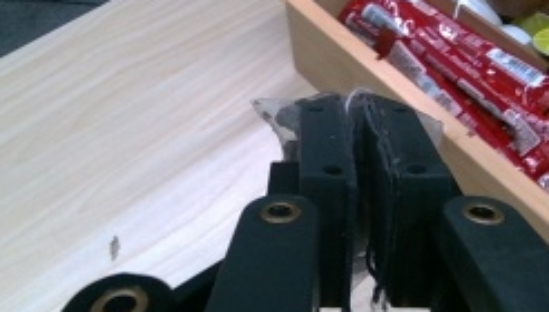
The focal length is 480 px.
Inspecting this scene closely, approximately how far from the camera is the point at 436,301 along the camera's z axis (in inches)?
3.14

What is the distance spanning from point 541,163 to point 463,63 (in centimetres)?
6.8

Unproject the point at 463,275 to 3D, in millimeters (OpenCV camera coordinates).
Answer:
(26, 16, 66)

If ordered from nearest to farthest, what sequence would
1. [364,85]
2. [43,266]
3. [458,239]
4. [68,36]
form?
[458,239] → [364,85] → [43,266] → [68,36]

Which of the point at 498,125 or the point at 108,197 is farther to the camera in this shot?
the point at 108,197

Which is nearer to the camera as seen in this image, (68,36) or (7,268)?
(7,268)

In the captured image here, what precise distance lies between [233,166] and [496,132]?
17.5 cm

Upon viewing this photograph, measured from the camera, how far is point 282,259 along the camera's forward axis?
0.213ft

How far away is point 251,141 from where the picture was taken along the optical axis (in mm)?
352

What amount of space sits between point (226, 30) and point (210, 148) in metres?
0.12

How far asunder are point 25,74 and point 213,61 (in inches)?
6.27

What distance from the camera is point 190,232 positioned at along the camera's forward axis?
0.32 metres

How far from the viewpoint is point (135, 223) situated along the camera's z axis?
0.33 meters

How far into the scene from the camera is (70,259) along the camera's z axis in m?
0.33

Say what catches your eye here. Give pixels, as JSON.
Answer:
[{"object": "clear teabag packet", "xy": [286, 117]}]

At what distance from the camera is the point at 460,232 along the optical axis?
69 mm

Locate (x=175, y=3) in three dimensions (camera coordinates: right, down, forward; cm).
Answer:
(-9.0, -14.0, 43.7)

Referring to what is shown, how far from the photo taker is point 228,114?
1.202ft
